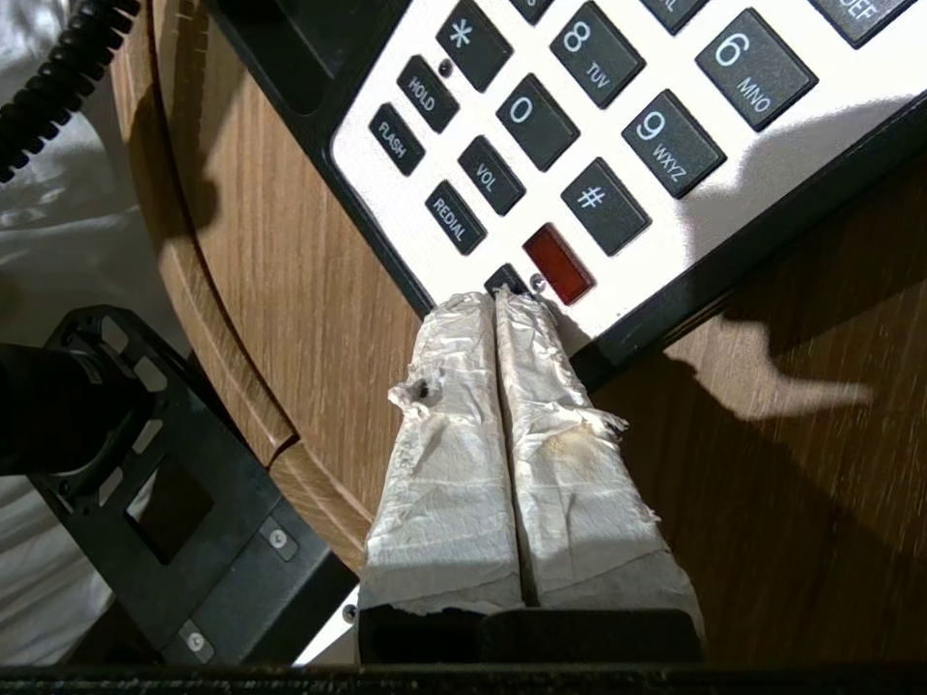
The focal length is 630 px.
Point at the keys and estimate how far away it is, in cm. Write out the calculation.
Location: (549, 126)
Endpoints: (512, 92), (561, 153)
Span in pixels = √((561 - 512)² + (153 - 92)²) = 78 px
Actual span ≈ 1.7 cm
Distance = focal length · actual span / span in pixels = 630 · 1.7 / 78 = 13.7 cm
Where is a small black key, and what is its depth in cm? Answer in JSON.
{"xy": [504, 278], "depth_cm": 14.0}
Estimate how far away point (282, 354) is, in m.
0.214
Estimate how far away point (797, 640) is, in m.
0.144
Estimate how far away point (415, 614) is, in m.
0.065
